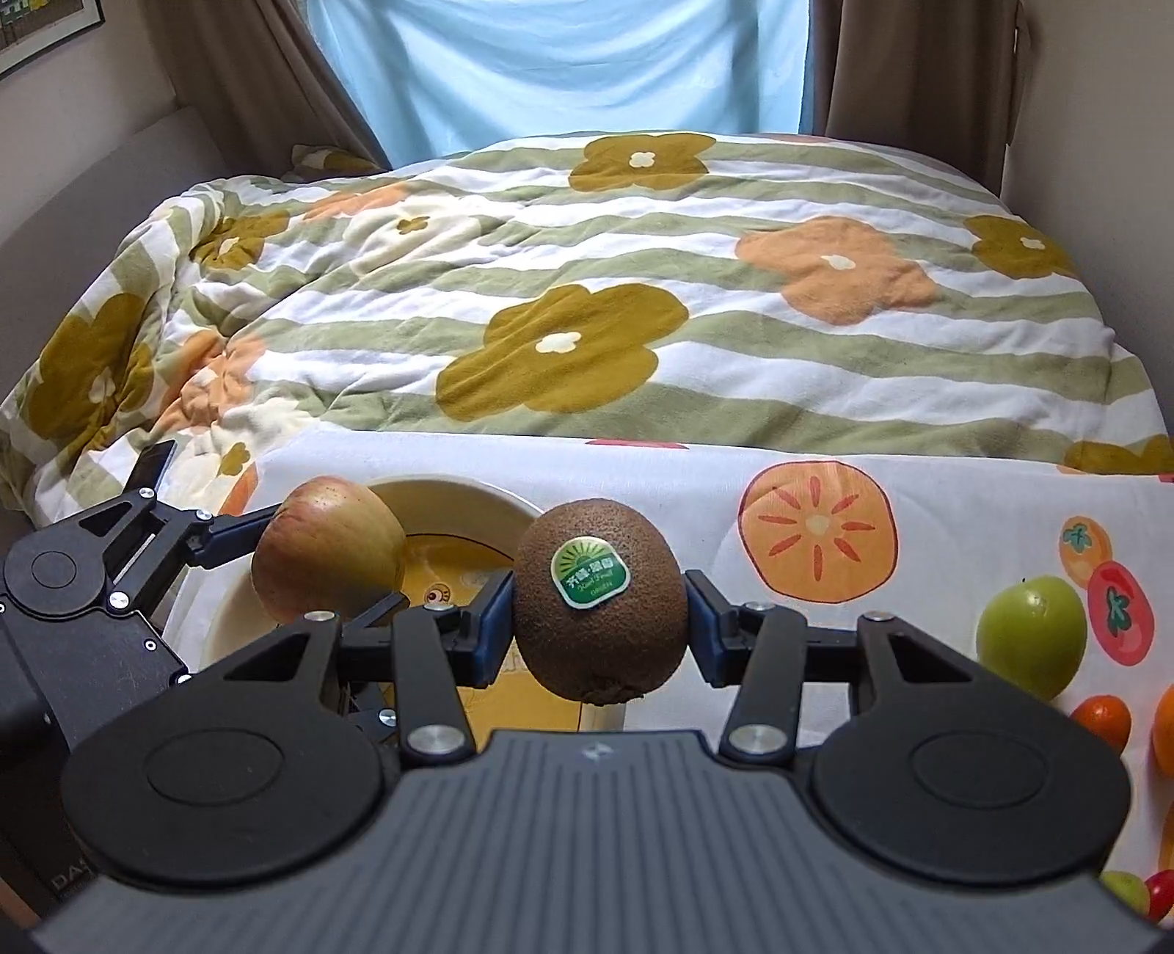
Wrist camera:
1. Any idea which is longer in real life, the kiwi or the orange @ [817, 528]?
orange
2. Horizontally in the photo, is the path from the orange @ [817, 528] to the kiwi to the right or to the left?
left
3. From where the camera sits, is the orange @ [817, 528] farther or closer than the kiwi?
farther
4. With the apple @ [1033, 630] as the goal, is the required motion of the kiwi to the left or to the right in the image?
right
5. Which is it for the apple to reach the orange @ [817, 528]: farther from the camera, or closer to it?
farther
